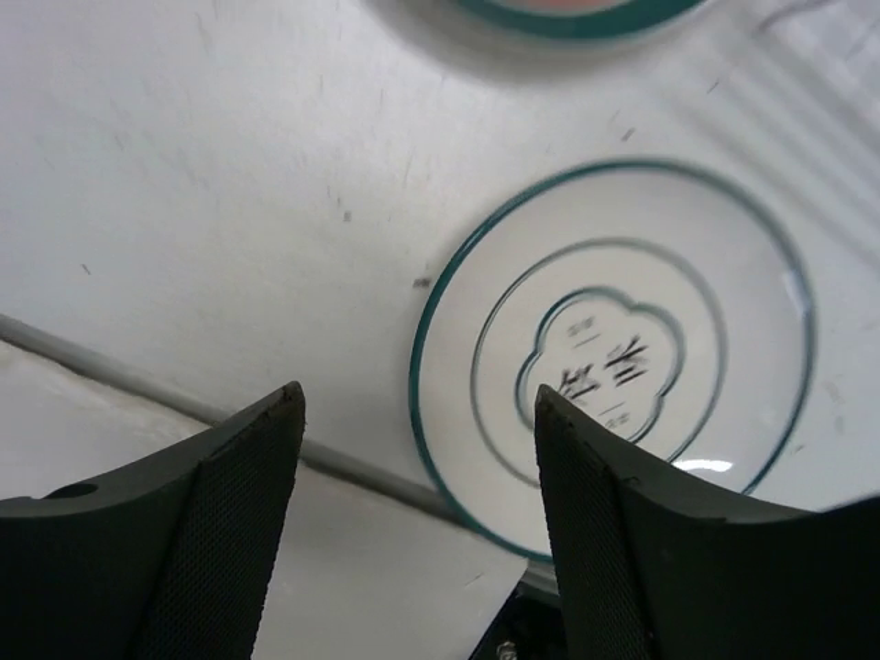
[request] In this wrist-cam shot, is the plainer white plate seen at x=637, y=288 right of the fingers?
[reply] yes
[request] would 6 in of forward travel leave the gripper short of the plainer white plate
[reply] no
